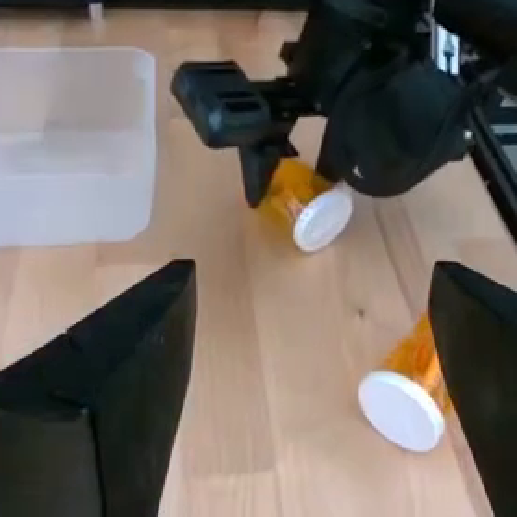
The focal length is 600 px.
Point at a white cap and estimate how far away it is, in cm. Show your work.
Pixel: (399, 408)
Edges: (366, 376), (435, 444)
Span in the image = sqrt((435 - 366)^2 + (444 - 376)^2) = 97 px
True span ≈ 4.5 cm
Depth = focal length * true span / span in the image = 600 * 4.5 / 97 = 27.8 cm
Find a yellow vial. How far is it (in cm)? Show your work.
Pixel: (304, 204)
Edges: (289, 233), (321, 179)
Span in the image = sqrt((321 - 289)^2 + (233 - 179)^2) = 63 px
True span ≈ 3.9 cm
Depth = focal length * true span / span in the image = 600 * 3.9 / 63 = 37.1 cm
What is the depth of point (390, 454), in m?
0.307
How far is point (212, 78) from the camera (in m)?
0.315
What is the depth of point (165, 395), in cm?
8.7
